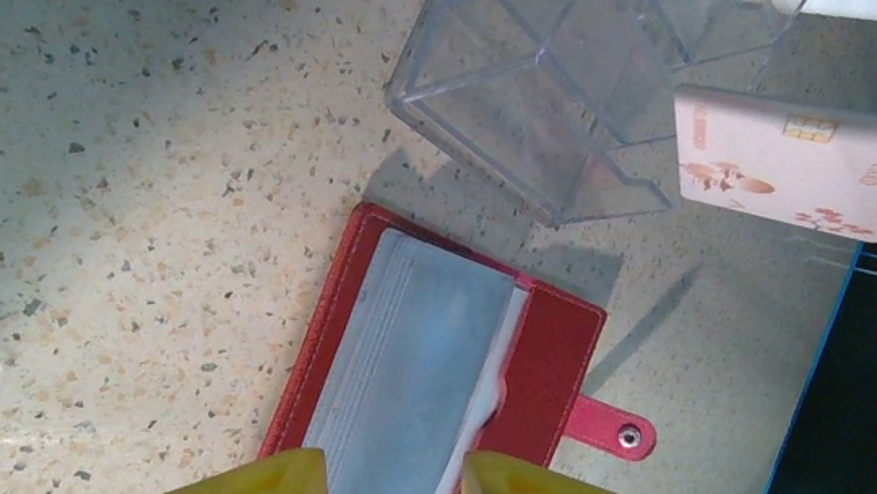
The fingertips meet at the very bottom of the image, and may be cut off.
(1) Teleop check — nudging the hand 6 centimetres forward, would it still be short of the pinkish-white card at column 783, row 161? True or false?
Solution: true
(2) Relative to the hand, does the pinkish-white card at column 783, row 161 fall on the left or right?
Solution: right
